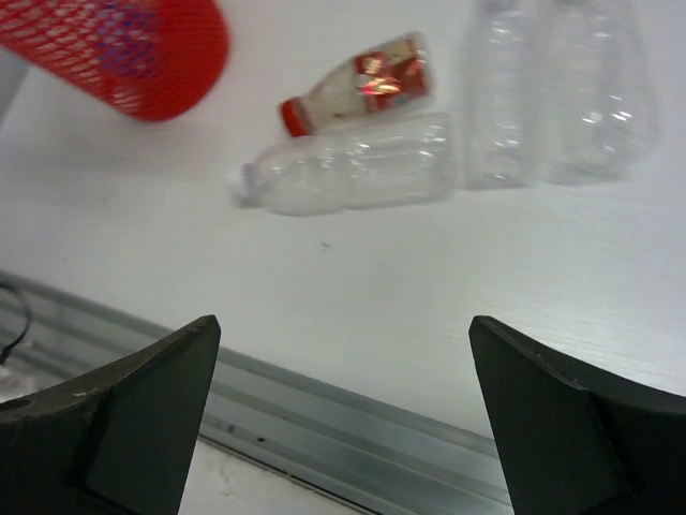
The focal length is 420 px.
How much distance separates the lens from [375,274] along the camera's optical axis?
0.371 m

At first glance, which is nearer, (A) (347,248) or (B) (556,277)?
(B) (556,277)

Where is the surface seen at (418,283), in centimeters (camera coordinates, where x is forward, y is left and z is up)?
(35.7, -5.9, -2.0)

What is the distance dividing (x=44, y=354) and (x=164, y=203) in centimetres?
21.3

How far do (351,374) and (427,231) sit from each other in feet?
0.455

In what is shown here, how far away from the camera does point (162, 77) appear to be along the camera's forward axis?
0.443 metres

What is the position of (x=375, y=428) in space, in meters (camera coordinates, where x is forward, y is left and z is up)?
(0.334, -0.022, -0.133)

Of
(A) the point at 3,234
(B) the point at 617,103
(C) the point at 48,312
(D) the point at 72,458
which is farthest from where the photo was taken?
(A) the point at 3,234

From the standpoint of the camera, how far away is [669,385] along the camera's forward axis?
11.17 inches

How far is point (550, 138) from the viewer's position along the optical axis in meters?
0.358

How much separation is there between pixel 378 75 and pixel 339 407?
0.944 ft

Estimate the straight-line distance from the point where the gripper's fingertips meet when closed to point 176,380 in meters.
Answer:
0.057

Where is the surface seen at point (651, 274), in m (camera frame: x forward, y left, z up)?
(0.306, -0.223, -0.010)

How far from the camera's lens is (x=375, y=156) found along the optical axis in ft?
1.216

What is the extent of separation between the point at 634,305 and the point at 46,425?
350 mm

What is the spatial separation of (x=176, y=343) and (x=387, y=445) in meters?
0.256

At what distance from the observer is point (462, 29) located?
41.8cm

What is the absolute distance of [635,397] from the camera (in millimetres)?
75

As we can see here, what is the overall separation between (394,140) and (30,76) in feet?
1.992

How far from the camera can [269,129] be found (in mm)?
454

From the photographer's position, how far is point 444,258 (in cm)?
35.6

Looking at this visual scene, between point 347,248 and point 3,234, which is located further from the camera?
point 3,234

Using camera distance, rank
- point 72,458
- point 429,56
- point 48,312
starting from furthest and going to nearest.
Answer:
point 48,312 > point 429,56 > point 72,458

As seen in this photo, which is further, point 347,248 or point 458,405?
point 347,248

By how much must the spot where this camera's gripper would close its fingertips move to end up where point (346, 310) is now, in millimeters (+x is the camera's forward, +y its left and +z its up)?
(221, -1, -20)

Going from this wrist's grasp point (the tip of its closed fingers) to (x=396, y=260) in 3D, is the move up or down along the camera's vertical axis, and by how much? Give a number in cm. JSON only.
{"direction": "up", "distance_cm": 2.4}

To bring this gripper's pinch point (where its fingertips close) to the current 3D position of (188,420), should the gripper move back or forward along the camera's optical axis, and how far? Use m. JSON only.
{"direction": "back", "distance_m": 0.027}
